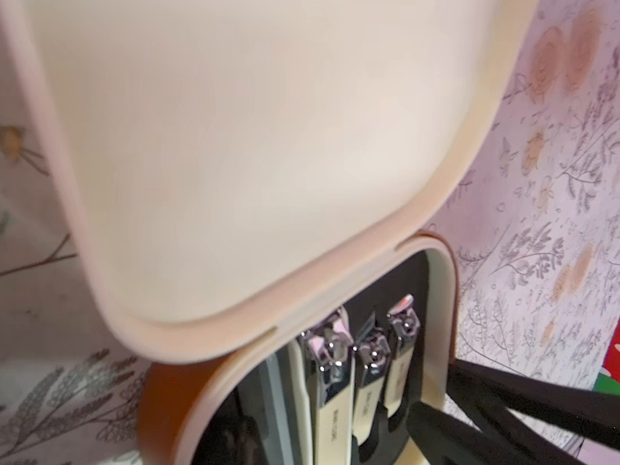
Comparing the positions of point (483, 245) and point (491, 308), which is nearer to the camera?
point (483, 245)

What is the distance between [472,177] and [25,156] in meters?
0.156

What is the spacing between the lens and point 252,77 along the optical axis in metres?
0.060

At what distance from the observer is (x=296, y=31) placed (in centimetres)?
6.3

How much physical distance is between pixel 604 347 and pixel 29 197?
0.561 meters

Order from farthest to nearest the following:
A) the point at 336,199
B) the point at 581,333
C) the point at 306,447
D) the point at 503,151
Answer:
the point at 581,333
the point at 503,151
the point at 306,447
the point at 336,199

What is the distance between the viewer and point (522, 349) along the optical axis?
0.283 metres

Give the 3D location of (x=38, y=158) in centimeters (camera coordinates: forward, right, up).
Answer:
(5.1, -4.1, 1.0)

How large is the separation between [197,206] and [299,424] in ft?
0.214

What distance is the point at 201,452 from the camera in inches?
3.05

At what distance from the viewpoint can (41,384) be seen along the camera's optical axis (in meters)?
0.065

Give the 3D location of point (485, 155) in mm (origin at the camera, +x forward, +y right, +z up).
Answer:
(168, 68, 29)

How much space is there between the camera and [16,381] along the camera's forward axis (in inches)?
2.41

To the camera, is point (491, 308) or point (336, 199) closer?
point (336, 199)

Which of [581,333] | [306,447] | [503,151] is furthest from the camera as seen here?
[581,333]

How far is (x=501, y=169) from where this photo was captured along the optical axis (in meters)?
0.182

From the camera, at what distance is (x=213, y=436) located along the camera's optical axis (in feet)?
0.269

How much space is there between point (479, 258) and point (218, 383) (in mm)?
150

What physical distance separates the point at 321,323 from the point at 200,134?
5.2 cm

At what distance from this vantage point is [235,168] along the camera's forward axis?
0.210 feet

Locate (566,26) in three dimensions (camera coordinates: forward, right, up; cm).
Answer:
(18.5, 10.8, 8.4)

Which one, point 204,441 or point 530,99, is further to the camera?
point 530,99
